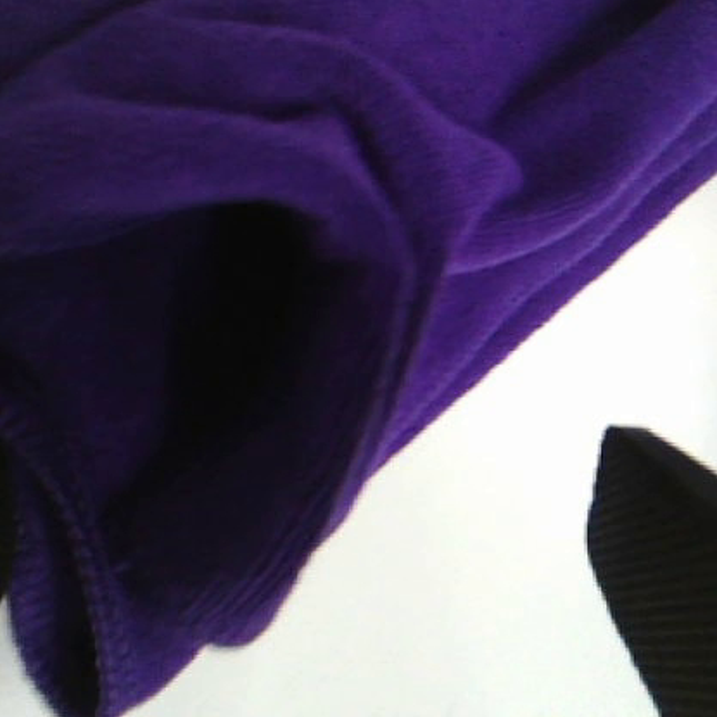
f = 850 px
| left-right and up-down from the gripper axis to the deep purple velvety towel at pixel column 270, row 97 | left: 0.004 metres and up: 0.050 metres |
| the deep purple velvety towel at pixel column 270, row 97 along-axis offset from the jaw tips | 0.031 metres |
